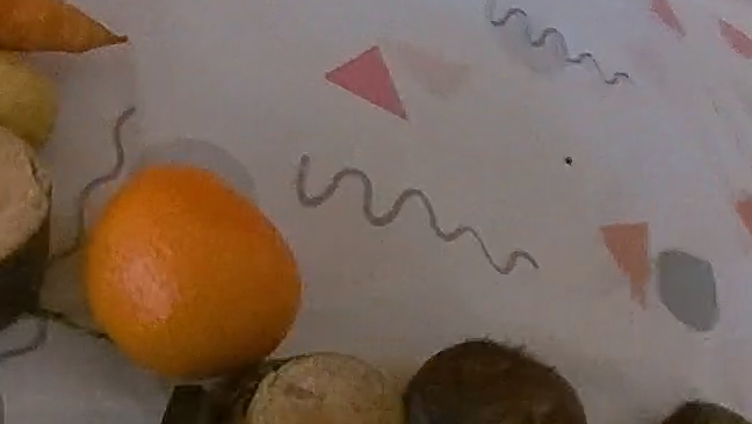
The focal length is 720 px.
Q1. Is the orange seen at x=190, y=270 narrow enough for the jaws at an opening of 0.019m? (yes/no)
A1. No.

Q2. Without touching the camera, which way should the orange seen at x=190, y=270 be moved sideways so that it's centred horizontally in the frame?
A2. right

